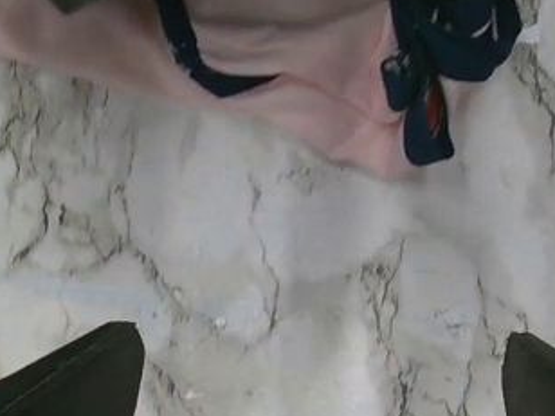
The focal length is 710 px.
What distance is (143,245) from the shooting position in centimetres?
25.3

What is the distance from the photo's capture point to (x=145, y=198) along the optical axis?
253mm

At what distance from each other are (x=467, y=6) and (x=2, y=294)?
0.625 ft

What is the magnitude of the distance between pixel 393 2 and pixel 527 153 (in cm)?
6.4

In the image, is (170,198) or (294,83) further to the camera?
(170,198)

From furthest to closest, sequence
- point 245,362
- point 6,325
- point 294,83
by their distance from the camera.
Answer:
point 6,325
point 245,362
point 294,83

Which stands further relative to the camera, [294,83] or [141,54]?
[141,54]

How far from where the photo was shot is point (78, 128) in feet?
0.852

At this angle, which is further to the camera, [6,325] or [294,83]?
[6,325]

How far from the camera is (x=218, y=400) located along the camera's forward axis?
0.246m

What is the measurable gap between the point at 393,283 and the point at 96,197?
0.109m

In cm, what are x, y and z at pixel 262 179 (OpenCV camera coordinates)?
(-0.5, -0.9, 24.3)

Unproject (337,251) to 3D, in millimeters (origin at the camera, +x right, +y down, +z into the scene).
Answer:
(20, 15, 236)

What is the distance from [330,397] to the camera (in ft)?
0.775

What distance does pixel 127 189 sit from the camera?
255 millimetres

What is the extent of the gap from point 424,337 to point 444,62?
0.292 ft

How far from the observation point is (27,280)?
265 mm

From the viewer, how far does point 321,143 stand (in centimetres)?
23.6

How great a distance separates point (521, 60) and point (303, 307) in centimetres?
10.7

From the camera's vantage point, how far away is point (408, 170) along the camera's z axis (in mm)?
230

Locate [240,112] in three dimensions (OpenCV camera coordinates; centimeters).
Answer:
(-1.2, -3.2, 24.4)

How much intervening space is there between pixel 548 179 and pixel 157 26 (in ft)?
0.450

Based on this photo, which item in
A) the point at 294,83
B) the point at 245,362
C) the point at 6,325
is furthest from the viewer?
the point at 6,325
